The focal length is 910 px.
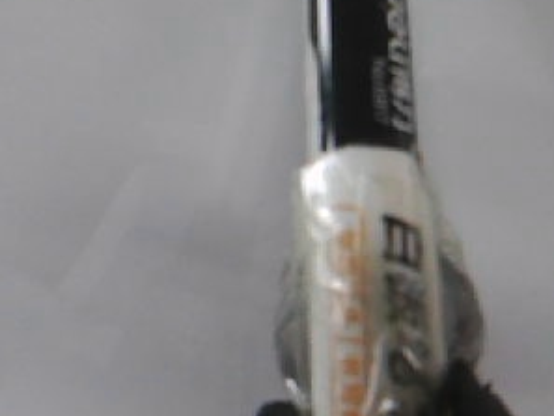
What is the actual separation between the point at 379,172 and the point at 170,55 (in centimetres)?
9.6

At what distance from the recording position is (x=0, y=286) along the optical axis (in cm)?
23.7

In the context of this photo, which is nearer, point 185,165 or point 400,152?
point 400,152

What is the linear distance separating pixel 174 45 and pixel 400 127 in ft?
0.298

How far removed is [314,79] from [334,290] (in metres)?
0.032

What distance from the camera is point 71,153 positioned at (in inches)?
8.51

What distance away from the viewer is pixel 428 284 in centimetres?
11.2

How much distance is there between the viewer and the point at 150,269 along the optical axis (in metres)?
0.221

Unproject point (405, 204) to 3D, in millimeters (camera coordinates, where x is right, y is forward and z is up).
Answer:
(16, 115, 0)

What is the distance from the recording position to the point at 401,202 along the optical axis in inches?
4.52

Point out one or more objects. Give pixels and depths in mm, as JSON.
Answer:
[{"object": "marker", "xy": [364, 129], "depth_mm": 119}]

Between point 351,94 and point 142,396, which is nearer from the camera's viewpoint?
point 351,94

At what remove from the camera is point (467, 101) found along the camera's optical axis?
0.615 feet

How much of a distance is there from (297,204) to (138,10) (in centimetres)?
9.3

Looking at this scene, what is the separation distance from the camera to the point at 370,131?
119mm

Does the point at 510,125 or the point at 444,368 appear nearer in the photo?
the point at 444,368

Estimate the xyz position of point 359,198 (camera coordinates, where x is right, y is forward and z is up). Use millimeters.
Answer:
(10, 114, 1)

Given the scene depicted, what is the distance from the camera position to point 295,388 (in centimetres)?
11.5
